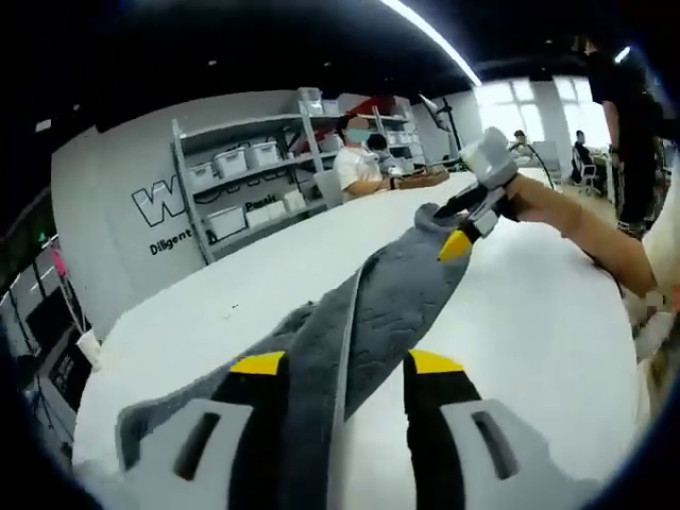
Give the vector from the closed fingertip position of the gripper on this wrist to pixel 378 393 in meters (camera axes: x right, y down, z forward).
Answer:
(0.031, 0.065, 0.036)

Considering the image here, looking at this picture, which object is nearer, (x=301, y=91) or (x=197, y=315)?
(x=197, y=315)

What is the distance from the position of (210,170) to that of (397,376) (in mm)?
2320

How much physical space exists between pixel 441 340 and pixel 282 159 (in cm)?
312.3

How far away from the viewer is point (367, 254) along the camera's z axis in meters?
0.466

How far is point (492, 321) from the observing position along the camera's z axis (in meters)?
0.188

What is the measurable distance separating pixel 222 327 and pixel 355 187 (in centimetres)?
133.6

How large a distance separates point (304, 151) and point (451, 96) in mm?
4453

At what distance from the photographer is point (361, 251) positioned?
49.1cm

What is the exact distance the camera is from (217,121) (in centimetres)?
214.4

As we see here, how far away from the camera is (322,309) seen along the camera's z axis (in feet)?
0.942

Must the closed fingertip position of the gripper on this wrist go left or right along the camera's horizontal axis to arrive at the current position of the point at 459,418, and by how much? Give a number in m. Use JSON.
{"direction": "right", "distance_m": 0.043}

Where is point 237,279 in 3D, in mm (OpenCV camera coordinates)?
(-284, 66, 549)

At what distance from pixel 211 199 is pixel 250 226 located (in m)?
0.660

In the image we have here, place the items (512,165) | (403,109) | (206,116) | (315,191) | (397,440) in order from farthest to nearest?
(403,109) → (315,191) → (206,116) → (512,165) → (397,440)

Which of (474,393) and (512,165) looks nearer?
(474,393)

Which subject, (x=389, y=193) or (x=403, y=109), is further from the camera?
(x=403, y=109)

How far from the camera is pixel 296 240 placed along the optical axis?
30.64 inches

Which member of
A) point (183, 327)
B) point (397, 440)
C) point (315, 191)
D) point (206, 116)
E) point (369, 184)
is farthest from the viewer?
point (315, 191)

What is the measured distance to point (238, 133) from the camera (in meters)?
2.086

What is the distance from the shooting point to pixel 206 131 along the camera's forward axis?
1.599 metres

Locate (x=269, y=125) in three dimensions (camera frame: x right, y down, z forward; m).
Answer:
(-0.899, -1.550, 2.275)

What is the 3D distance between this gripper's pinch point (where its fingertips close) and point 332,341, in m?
0.108

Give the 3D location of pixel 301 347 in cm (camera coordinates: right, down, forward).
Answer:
(-4.5, 9.8, 22.0)

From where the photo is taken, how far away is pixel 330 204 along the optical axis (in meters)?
1.854

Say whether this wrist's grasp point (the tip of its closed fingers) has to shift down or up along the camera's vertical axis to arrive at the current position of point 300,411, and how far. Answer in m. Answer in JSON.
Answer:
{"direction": "down", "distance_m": 0.077}

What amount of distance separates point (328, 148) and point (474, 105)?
427.5 cm
